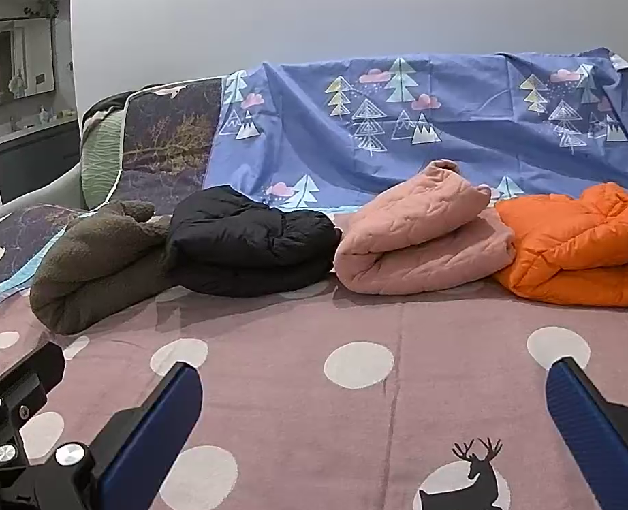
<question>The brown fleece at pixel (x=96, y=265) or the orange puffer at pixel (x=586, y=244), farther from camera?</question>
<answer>The brown fleece</answer>
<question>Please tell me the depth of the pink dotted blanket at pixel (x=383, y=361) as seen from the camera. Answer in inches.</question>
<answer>Around 16.0 inches</answer>
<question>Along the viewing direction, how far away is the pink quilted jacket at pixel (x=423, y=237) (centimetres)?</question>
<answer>Around 50.2 centimetres</answer>
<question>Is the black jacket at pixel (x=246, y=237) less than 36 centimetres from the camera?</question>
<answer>No</answer>
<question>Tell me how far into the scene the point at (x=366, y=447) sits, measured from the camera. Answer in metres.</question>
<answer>Around 0.311 metres</answer>
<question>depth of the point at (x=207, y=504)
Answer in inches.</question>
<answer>Around 10.7 inches</answer>
